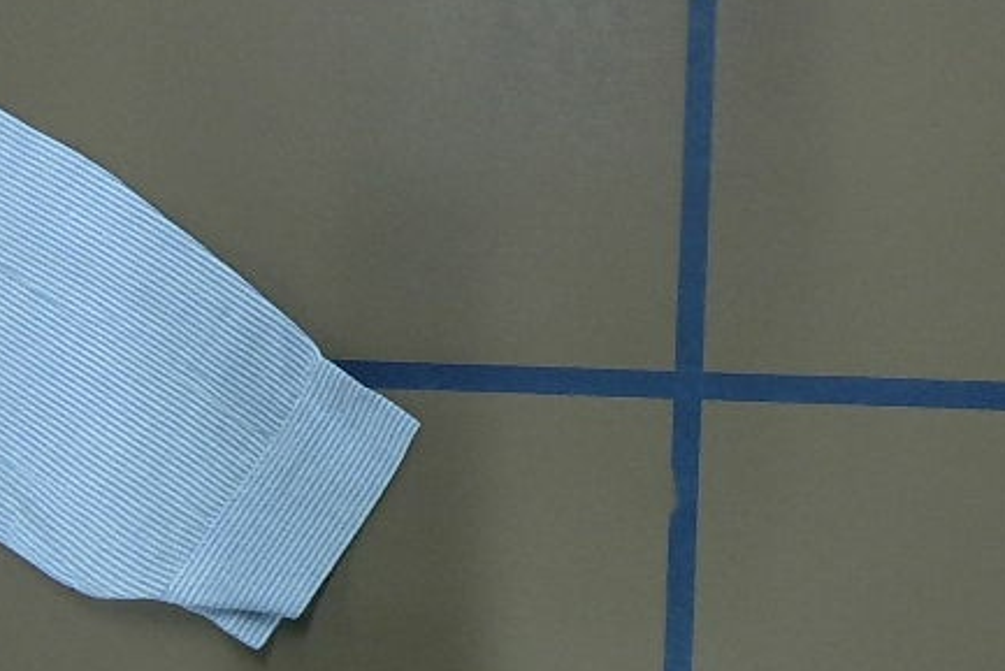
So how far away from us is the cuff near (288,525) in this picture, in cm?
~38.7 centimetres

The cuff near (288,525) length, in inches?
~3.9 inches

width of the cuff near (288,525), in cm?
~4.4 centimetres

